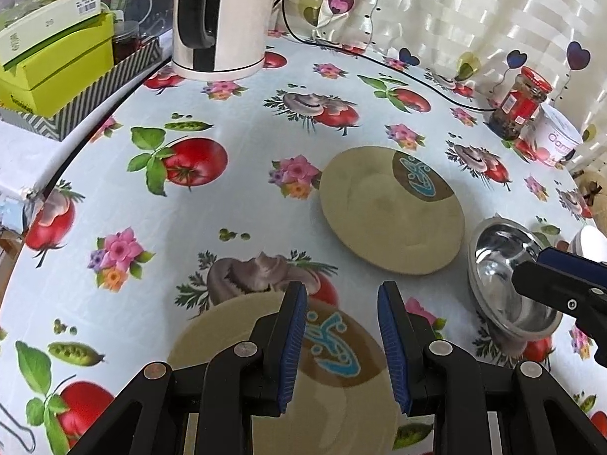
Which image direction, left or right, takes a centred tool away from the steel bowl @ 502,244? left
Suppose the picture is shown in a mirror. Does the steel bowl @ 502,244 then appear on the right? no
